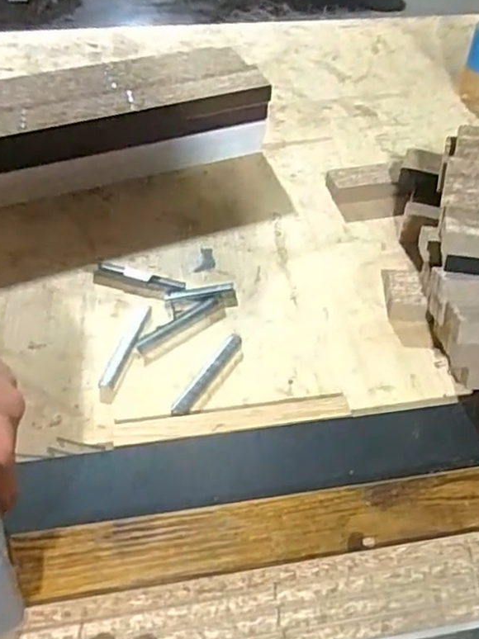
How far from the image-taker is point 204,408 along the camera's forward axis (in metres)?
0.493

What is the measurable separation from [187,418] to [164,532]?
10.4 centimetres

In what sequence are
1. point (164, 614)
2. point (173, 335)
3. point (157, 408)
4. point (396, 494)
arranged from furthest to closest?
1. point (173, 335)
2. point (157, 408)
3. point (396, 494)
4. point (164, 614)

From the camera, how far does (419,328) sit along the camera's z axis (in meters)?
0.560

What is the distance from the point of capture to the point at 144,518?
40.2 cm

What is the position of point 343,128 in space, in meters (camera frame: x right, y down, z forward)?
(0.135, -0.247, 0.799)

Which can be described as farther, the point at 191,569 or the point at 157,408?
the point at 157,408

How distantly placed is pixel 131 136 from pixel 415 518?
47.5 centimetres

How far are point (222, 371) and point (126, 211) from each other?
240 millimetres

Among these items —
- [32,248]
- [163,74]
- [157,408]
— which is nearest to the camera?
[157,408]

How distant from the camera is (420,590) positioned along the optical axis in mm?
370

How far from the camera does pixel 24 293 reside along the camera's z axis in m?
0.575

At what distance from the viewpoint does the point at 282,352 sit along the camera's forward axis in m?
0.535

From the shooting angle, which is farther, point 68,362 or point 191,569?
point 68,362

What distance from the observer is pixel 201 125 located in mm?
690

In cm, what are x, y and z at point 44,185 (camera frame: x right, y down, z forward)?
(-20.5, -14.1, 65.5)

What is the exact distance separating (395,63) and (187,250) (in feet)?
1.749

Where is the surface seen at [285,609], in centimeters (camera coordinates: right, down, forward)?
(2.7, 16.9, 36.1)

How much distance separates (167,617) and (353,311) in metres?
0.318

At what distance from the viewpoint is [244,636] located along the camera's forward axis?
351mm

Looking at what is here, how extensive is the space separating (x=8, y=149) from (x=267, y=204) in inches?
10.51

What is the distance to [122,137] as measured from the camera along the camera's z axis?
0.660 meters

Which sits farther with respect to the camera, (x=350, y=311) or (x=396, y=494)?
(x=350, y=311)
